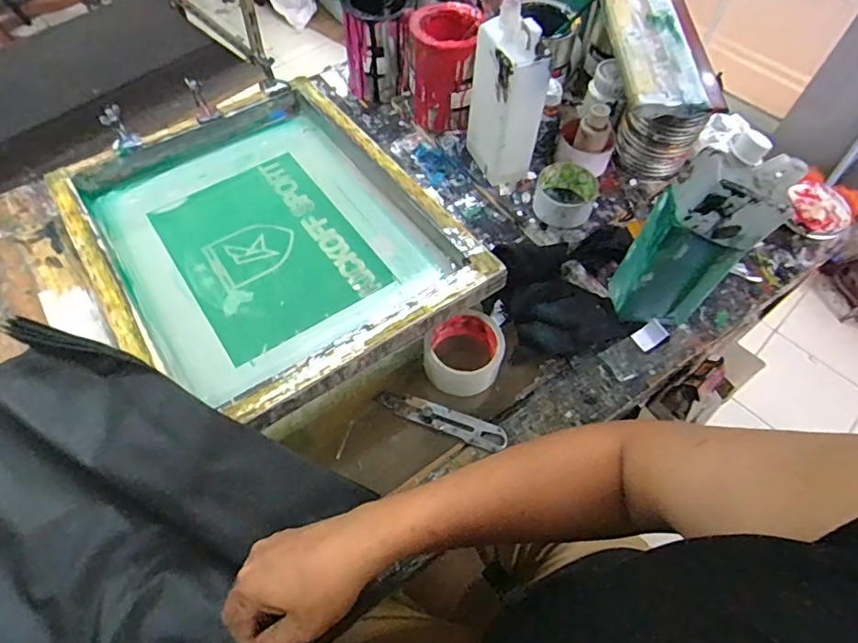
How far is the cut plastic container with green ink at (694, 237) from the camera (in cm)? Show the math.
Endpoints: (622, 320), (788, 156)
Physical size: about 26.0 cm
Size in the image = sqrt((788 - 622)^2 + (320 - 156)^2) = 233 px
Focal length: about 530 px
Distance from the camera = focal length * physical size / size in the image = 530 * 26.0 / 233 = 59.1 cm
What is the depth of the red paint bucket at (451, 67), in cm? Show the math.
Endpoints: (450, 1), (428, 132)
Physical size: about 19.9 cm
Size in the image = sqrt((450 - 428)^2 + (132 - 1)^2) = 133 px
Distance from the camera = focal length * physical size / size in the image = 530 * 19.9 / 133 = 79.3 cm
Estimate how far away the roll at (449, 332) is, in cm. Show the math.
Endpoints: (464, 311), (464, 397)
Physical size: about 10.2 cm
Size in the image = 397 - 311 = 86 px
Distance from the camera = focal length * physical size / size in the image = 530 * 10.2 / 86 = 62.9 cm
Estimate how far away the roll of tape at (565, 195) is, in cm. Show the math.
Endpoints: (533, 195), (598, 195)
Physical size: about 9.1 cm
Size in the image = 598 - 533 = 65 px
Distance from the camera = focal length * physical size / size in the image = 530 * 9.1 / 65 = 74.2 cm
